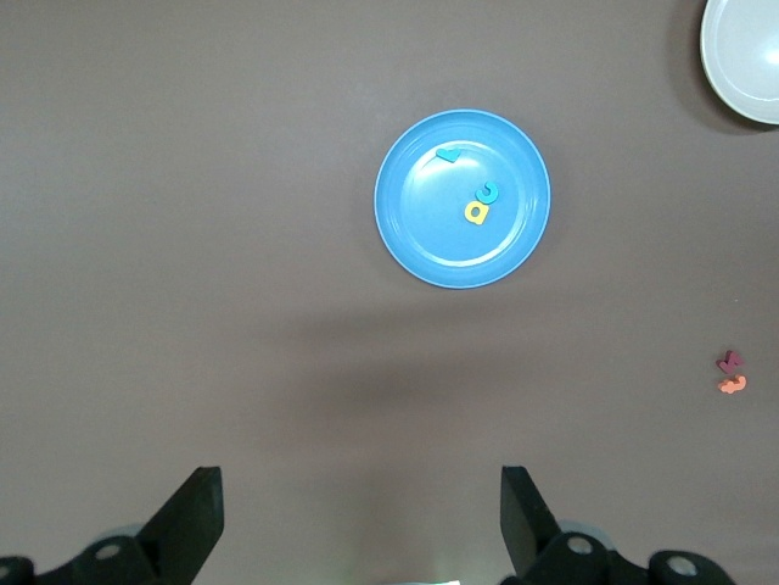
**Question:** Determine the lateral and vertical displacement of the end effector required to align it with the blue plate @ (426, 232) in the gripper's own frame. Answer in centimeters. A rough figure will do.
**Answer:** Shift 5 cm right and 10 cm up.

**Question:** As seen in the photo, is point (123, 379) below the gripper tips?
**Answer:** No.

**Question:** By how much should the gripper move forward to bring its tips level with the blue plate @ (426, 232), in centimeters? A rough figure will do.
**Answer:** 40 cm from the fingertips.

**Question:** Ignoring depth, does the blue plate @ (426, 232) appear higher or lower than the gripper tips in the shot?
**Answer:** The blue plate @ (426, 232) is higher in the shot.

